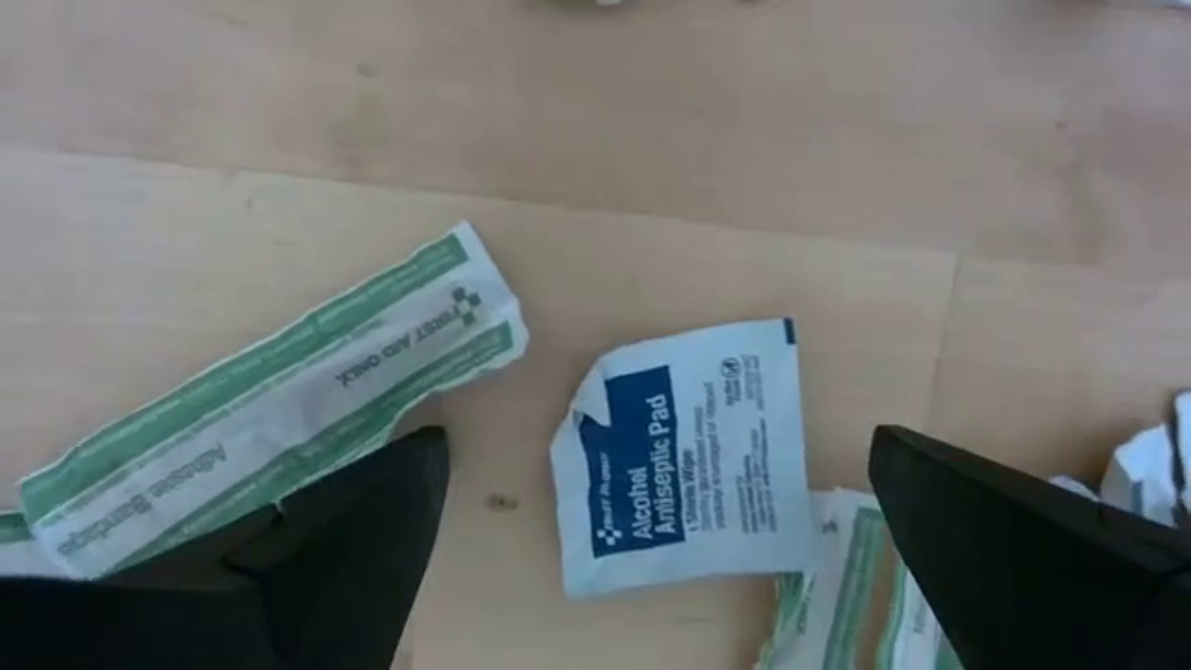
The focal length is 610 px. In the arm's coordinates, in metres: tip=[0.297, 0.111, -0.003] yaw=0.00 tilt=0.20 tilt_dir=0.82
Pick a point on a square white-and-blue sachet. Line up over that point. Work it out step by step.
Square white-and-blue sachet: at (687, 456)
Spot straight below the gripper: (652, 440)
Error right in the picture ≈ 0.007 m
Error up in the picture ≈ -0.004 m
Picture right, in the arm's axes = (cos(yaw), sin(yaw)) = (cos(0.00), sin(0.00)) = (1.000, 0.000)
Picture up, in the arm's axes = (-sin(yaw), cos(yaw)) = (0.000, 1.000)
Move = error right × picture right + error up × picture up = 0.007 × (1.000, 0.000) + (-0.004) × (0.000, 1.000) = (0.007, -0.004) m
Target = tip + move = (0.297, 0.111) + (0.007, -0.004) = (0.304, 0.107) m
Distance to move = √(0.007² + (-0.004)²) = 0.008 m
Lined up already (within 0.02 m)? 0.008 < 0.02, so yes
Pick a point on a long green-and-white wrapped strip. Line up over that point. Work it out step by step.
Long green-and-white wrapped strip: at (280, 419)
Spot straight below the gripper: (652, 440)
Error right in the picture ≈ -0.065 m
Error up in the picture ≈ 0.008 m
Picture right, in the arm's axes = (cos(yaw), sin(yaw)) = (cos(0.00), sin(0.00)) = (1.000, 0.000)
Picture up, in the arm's axes = (-sin(yaw), cos(yaw)) = (0.000, 1.000)
Move = error right × picture right + error up × picture up = -0.065 × (1.000, 0.000) + 0.008 × (0.000, 1.000) = (-0.065, 0.008) m
Target = tip + move = (0.297, 0.111) + (-0.065, 0.008) = (0.232, 0.119) m
Distance to move = √((-0.065)² + 0.008²) = 0.065 m
Lined up already (within 0.02 m)? 0.065 ≥ 0.02, so no
